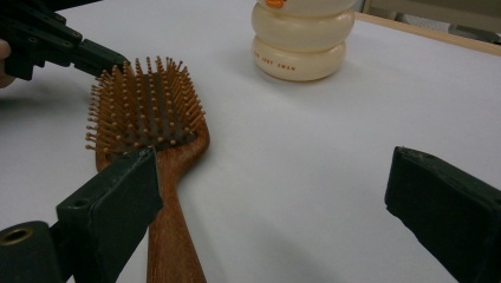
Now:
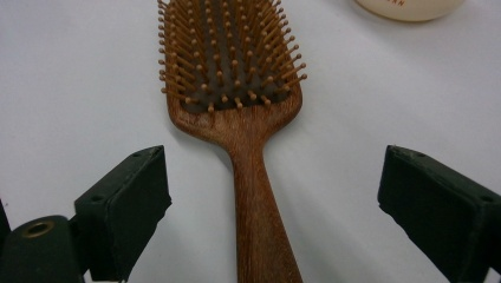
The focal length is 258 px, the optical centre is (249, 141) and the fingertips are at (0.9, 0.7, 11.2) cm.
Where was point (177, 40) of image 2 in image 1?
[104, 109]
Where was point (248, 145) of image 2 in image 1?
[161, 179]
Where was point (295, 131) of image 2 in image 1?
[209, 167]
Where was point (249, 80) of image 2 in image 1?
[161, 130]
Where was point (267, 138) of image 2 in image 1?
[181, 174]
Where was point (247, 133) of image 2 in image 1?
[161, 170]
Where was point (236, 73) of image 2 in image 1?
[150, 126]
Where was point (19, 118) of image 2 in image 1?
out of view
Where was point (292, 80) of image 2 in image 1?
[196, 124]
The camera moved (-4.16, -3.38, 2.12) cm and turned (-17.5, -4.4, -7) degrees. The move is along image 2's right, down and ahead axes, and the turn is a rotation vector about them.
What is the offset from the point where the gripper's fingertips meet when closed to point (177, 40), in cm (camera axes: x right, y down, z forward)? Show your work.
In image 1: (104, 109)
Lens distortion: small
Without the rotation = (104, 109) rotated by (17.5, 4.4, 7) degrees = (126, 8)
Parallax in x = 126 - 177 = -51 px
Pixels from centre = 126 - 249 = -123 px
Depth = (focal length × move right - pixels from centre × move ahead) / parallax = (258 × (-4.16) - (-123) × 2.12) / (-51) = (-1073.28 - (-260.76)) / (-51) = -812.52 / (-51) = 15.9 cm
Right of the camera = (x - centre x) × depth / focal length = (177 - 249) × 15.9 / 258 = -4.4 cm
Down from the camera = (y - centre y) × depth / focal length = (40 - 141) × 15.9 / 258 = -6.2 cm
From the fingertips = (right, down, depth) - fingertips = (-4.4, -6.2, 15.9) - (0.9, 0.7, 11.2) = (-5.3, -6.9, 4.7) cm
If I closed now, would that point be between the fingertips? no
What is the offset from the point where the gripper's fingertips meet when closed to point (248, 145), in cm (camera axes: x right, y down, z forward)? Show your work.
In image 1: (161, 179)
Lens distortion: small
Without the rotation = (161, 179) rotated by (17.5, 4.4, 7) degrees = (183, 90)
Parallax in x = 183 - 248 = -65 px
Pixels from centre = 183 - 249 = -66 px
Depth = (focal length × move right - pixels from centre × move ahead) / parallax = (258 × (-4.16) - (-66) × 2.12) / (-65) = (-1073.28 - (-139.92)) / (-65) = -933.36 / (-65) = 14.4 cm
Right of the camera = (x - centre x) × depth / focal length = (248 - 249) × 14.4 / 258 = -0.1 cm
Down from the camera = (y - centre y) × depth / focal length = (145 - 141) × 14.4 / 258 = 0.2 cm
From the fingertips = (right, down, depth) - fingertips = (-0.1, 0.2, 14.4) - (0.9, 0.7, 11.2) = (-1.0, -0.5, 3.2) cm
If I closed now, would that point be between the fingertips? no
